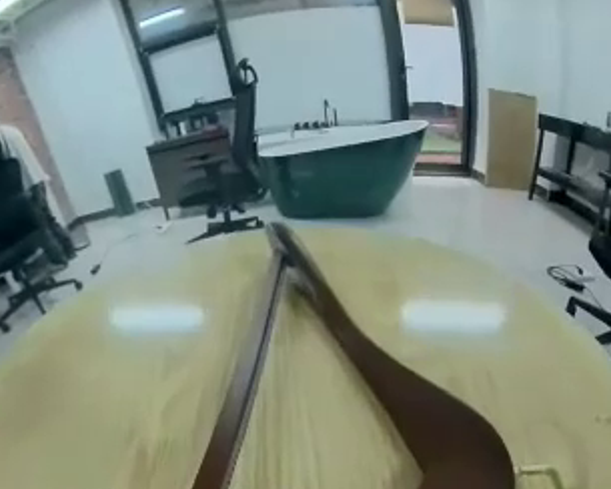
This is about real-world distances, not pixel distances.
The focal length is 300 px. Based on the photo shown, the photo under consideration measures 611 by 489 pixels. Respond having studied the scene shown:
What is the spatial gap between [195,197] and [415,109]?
139.99 inches

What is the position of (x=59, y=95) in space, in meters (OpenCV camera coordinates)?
(-3.382, -2.623, 3.659)

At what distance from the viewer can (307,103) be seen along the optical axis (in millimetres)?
4480

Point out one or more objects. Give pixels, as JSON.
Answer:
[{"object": "table", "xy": [55, 415]}]

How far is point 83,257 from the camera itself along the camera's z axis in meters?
3.048

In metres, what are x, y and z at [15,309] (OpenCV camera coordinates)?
(-2.507, 0.429, 1.821)

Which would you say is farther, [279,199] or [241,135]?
[279,199]

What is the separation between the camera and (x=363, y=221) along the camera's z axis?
3.196 metres

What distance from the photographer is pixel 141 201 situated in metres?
4.536

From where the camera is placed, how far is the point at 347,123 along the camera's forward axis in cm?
461.2

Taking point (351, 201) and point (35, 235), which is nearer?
point (35, 235)

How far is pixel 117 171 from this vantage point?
4246mm

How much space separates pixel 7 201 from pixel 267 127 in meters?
3.539

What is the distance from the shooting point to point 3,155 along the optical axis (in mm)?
1877

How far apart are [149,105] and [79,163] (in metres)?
1.485

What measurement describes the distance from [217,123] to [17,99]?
10.027 ft

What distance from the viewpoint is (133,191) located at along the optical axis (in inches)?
175.55

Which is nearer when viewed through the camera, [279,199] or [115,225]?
[279,199]
